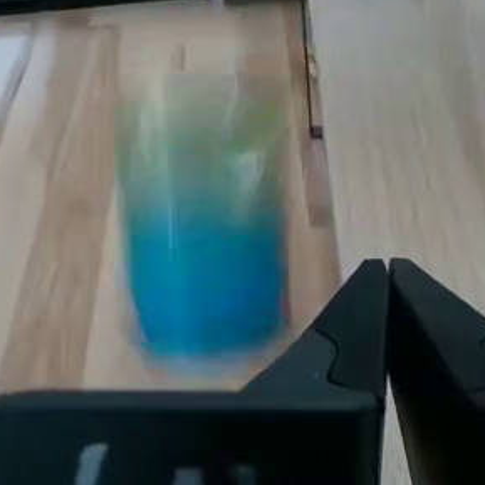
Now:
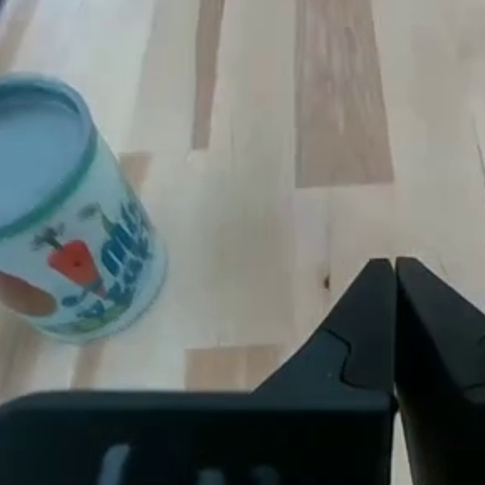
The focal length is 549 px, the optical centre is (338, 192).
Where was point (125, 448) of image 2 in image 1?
on the gripper
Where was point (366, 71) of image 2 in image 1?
[80, 314]
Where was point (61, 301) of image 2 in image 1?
out of view
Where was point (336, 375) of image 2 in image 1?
on the gripper
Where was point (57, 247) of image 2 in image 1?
out of view
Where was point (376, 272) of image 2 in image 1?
on the gripper
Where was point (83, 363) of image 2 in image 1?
out of view
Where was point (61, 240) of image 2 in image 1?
out of view
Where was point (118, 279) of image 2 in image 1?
out of view
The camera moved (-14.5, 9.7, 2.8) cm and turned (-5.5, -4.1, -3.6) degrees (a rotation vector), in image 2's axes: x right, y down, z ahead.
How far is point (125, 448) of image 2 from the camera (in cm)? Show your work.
Same point in image 1: it moves with the camera, so can't triangulate
Estimated depth ~ 3.6 cm
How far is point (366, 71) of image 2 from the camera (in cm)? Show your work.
Same point in image 1: (80, 314)
Lens distortion: small
With the camera's turn undone = (80, 314) rotated by (5.5, 4.1, 3.6) degrees = (125, 242)
Parallax in x = 125 - 366 = -241 px
Pixels from centre = 125 - 338 = -213 px
Depth = (focal length * move right - pixels from centre * move ahead) / parallax = (549 * (-14.5) - (-213) * 2.8) / (-241) = (-7960.5 - (-596.4)) / (-241) = -7364.1 / (-241) = 30.6 cm
